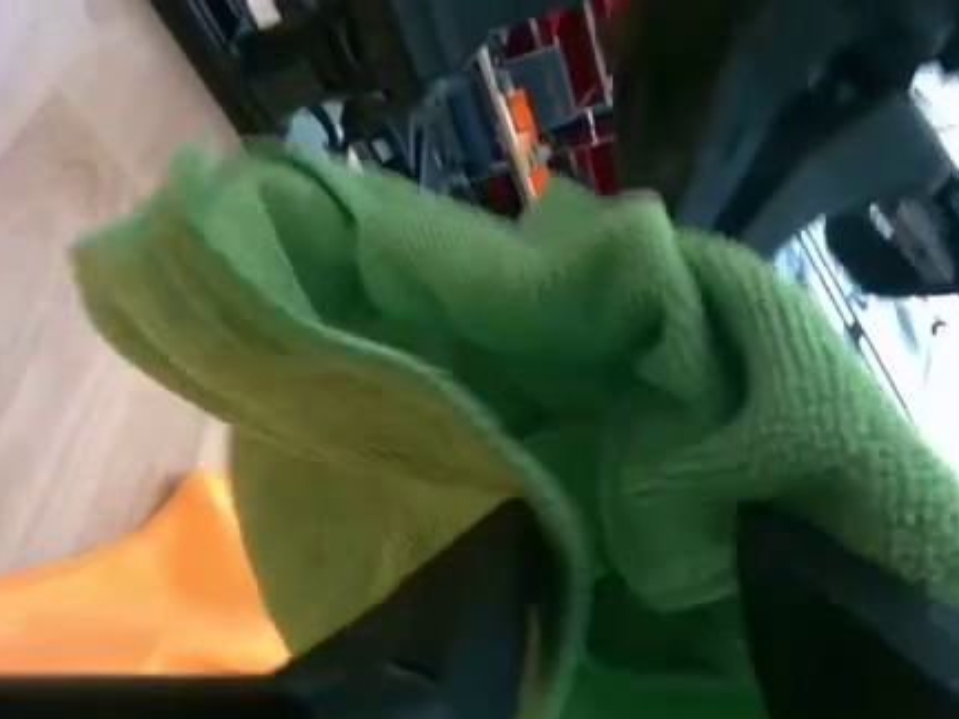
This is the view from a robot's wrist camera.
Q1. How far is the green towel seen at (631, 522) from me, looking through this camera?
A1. 10.1 cm

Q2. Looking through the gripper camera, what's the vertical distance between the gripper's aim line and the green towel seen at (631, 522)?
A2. Up by 0.4 cm

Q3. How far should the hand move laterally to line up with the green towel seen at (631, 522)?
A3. Left by 0.1 cm

